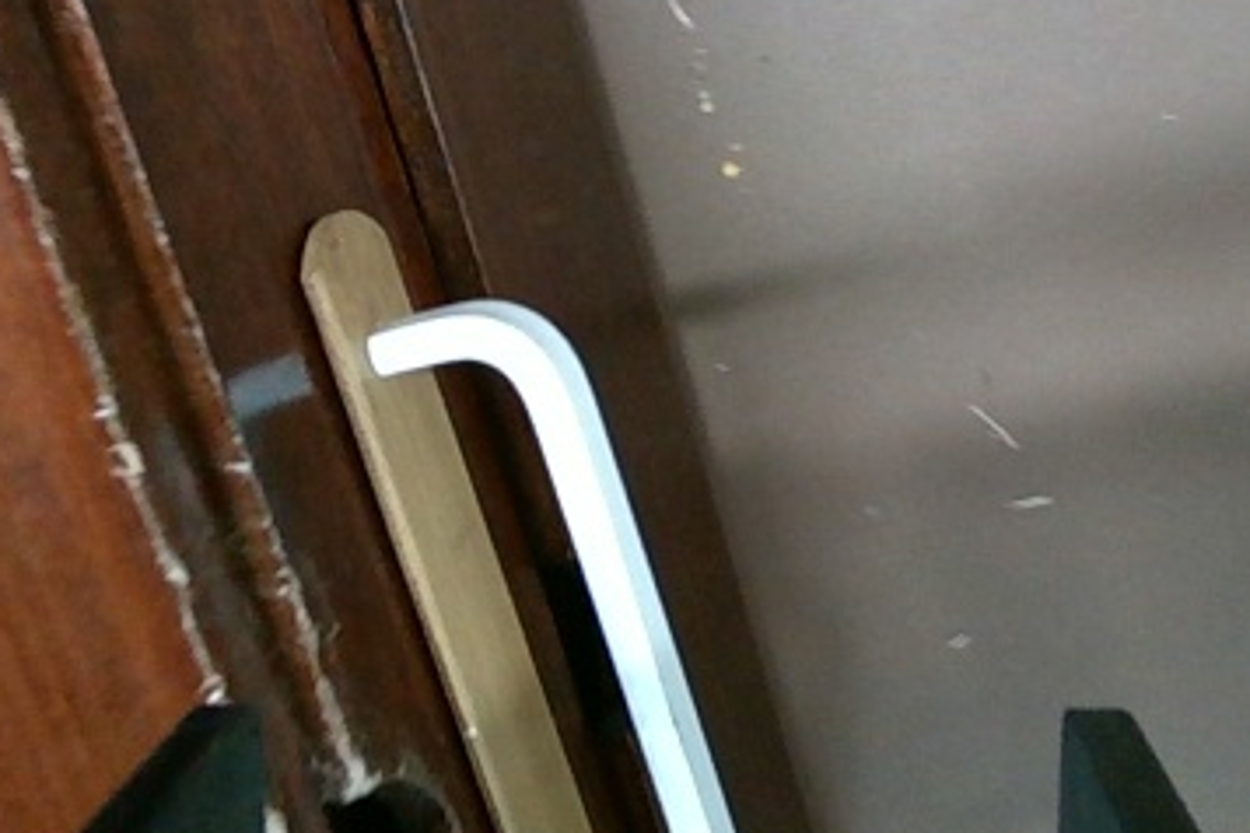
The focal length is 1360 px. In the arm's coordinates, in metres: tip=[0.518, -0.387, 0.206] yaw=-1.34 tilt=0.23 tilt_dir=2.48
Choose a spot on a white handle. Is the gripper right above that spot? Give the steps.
White handle: at (617, 652)
Spot straight below the gripper: (854, 275)
Gap right in the image ≈ -0.020 m
Gap up in the image ≈ -0.019 m
Image right, in the arm's axes = (cos(yaw), sin(yaw)) = (cos(-1.34), sin(-1.34)) = (0.229, -0.973)
Image up, in the arm's axes = (-sin(yaw), cos(yaw)) = (0.973, 0.229)
Move = gap right · image right + gap up · image up = -0.020 · (0.229, -0.973) + (-0.019) · (0.973, 0.229) = (-0.023, 0.015) m
Target = tip + move = (0.518, -0.387) + (-0.023, 0.015) = (0.495, -0.372) m
Distance to move = √((-0.023)² + 0.015²) = 0.027 m
Lined up (within 0.02 m)? 0.027 ≥ 0.02, so no
